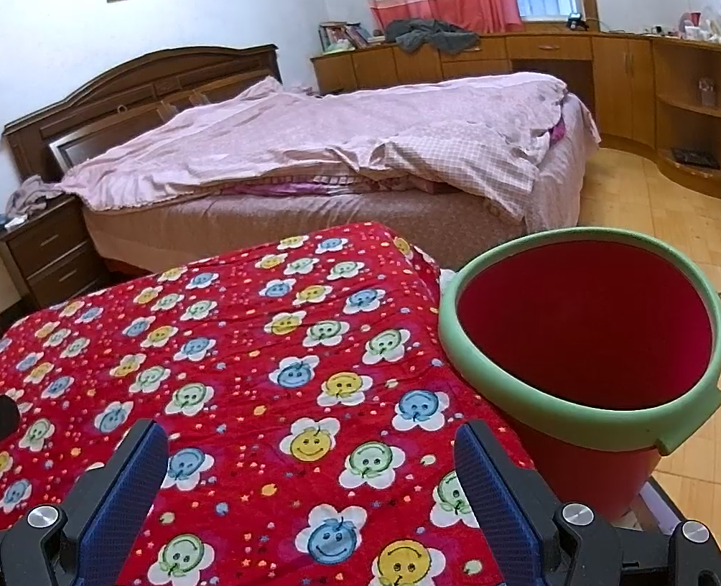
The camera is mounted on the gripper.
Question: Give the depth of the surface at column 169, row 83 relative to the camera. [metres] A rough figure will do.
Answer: About 2.33 m.

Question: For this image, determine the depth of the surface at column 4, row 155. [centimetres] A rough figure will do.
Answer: About 160 cm.

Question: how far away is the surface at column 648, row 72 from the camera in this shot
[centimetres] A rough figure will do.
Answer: About 204 cm.

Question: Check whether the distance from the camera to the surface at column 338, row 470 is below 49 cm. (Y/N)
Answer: Y.

